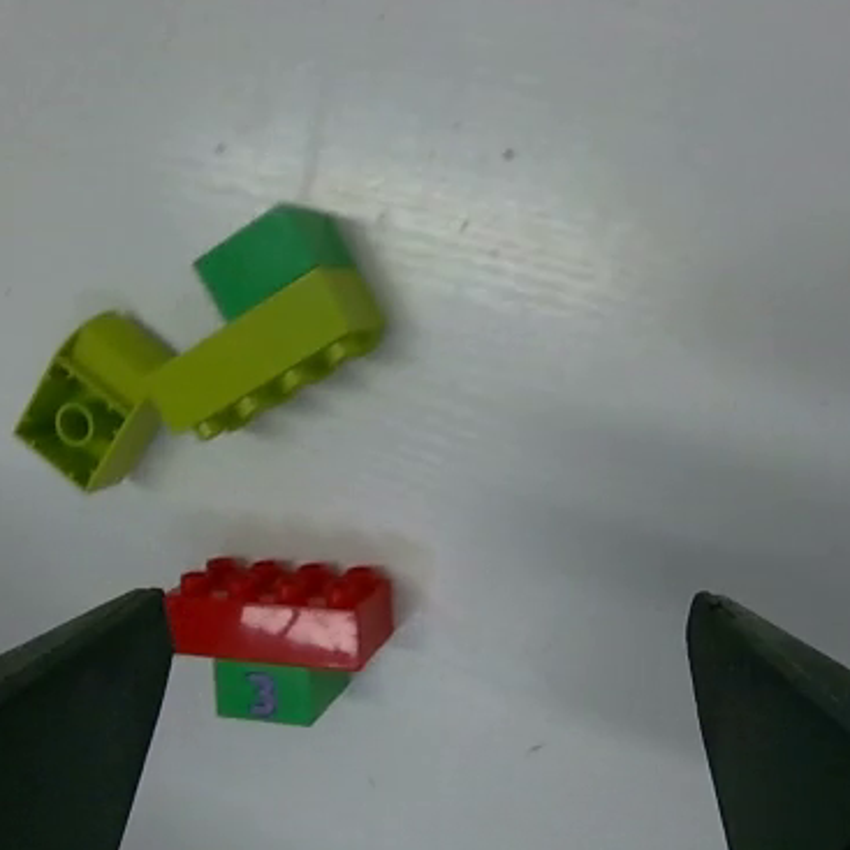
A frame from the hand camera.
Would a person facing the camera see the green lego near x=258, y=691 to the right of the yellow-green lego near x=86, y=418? No.
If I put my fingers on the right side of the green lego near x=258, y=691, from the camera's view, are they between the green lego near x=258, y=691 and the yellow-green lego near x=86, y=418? No.
